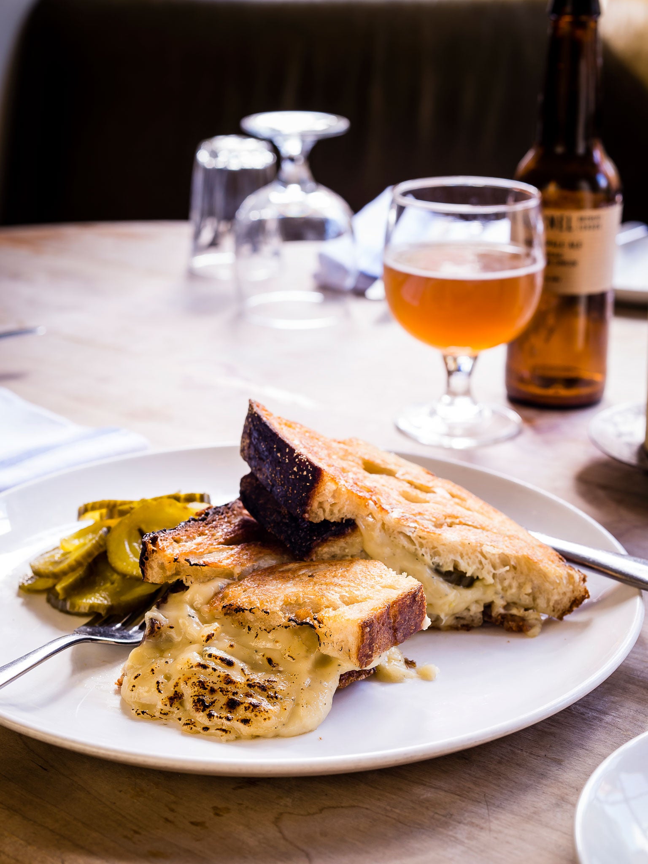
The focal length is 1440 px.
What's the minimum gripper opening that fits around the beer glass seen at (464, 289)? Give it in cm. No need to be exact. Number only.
8
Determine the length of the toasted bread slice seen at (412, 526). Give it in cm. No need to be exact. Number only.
14
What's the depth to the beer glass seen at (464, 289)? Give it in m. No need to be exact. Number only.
0.75
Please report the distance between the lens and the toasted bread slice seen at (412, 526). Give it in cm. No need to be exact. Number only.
55
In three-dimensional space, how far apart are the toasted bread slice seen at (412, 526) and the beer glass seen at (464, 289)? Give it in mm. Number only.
225
